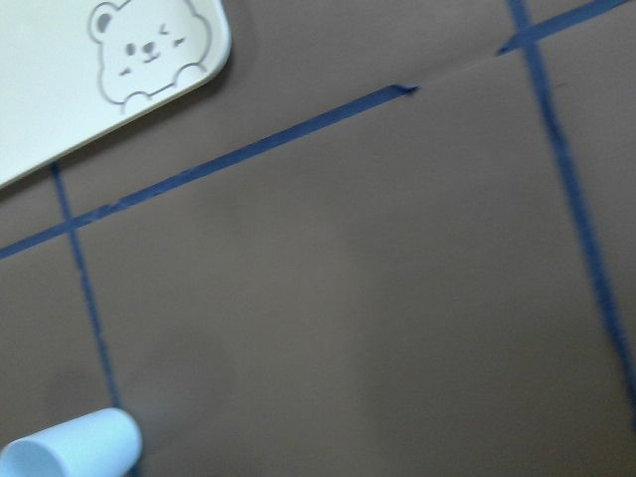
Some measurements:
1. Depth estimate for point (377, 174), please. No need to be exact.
33 centimeters.
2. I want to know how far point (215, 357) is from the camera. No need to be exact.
38 centimeters.
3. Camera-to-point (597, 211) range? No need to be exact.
29 centimeters.
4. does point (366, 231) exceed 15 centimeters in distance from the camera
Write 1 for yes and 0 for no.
1
